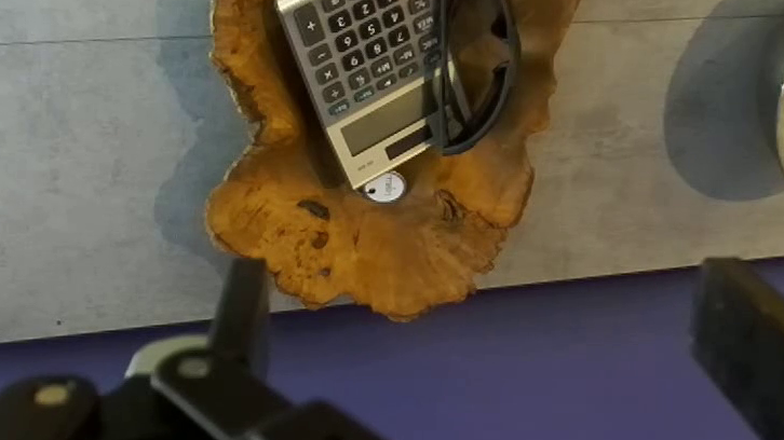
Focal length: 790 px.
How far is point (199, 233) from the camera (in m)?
0.57
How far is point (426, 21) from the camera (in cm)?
51.1
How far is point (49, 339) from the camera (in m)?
0.60
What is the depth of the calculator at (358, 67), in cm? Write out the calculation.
Actual size ~ 9.3 cm
Edges: (307, 87), (438, 37)
Apparent size = sqrt((438 - 307)**2 + (87 - 37)**2) = 140 px
Distance = focal length * actual size / apparent size = 790 * 9.3 / 140 = 52.5 cm
